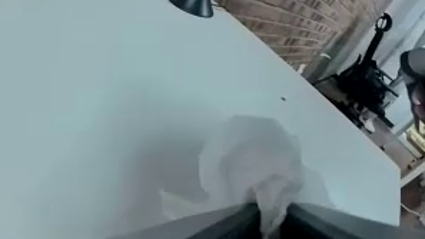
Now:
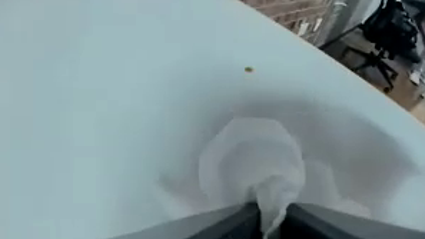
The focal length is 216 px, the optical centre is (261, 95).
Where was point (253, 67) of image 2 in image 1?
[286, 98]
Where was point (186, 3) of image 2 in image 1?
[227, 39]
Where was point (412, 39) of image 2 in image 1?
[381, 95]
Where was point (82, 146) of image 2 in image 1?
[197, 127]
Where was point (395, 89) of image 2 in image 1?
hidden
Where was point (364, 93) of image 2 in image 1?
[350, 129]
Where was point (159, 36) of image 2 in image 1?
[223, 61]
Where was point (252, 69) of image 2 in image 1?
[285, 99]
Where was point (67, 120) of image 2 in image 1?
[181, 107]
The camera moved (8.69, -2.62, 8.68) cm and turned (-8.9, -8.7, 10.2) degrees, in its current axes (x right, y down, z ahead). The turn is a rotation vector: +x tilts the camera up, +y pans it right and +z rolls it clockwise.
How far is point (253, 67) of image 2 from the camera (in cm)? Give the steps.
In image 1: (286, 98)
Lens distortion: small
Corrected for the turn = (286, 98) rotated by (8.9, 8.7, -10.2) degrees = (318, 56)
Disparity in x = 318 - 253 = 65 px
Pixels from centre = 318 - 261 = 57 px
Depth = (focal length × move right - pixels from centre × move ahead) / disparity = (216 × 8.69 - 57 × 8.68) / 65 = (1877.04 - 494.76) / 65 = 1382.28 / 65 = 21.3 cm
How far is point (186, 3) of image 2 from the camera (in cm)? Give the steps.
In image 1: (227, 39)
Lens distortion: too large to triangulate
Depth ≈ 28.2 cm
